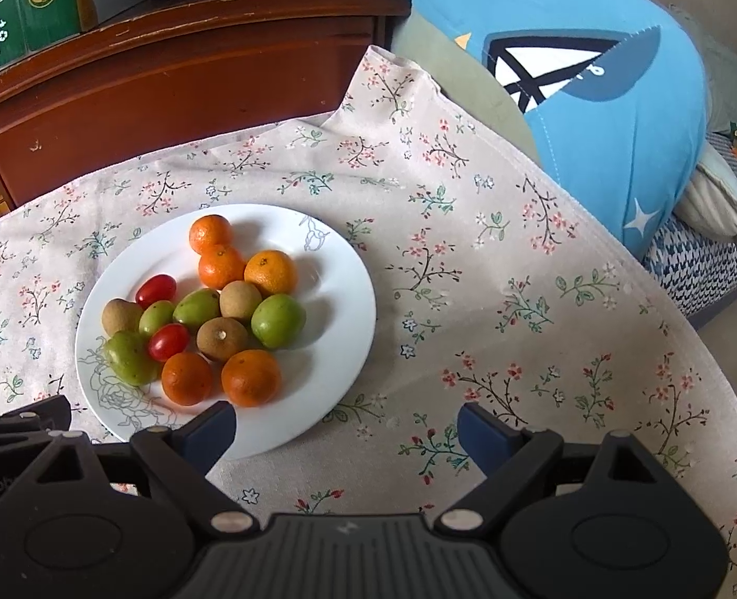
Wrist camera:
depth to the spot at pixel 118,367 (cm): 19.1
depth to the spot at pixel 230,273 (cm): 24.3
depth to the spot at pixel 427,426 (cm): 21.3
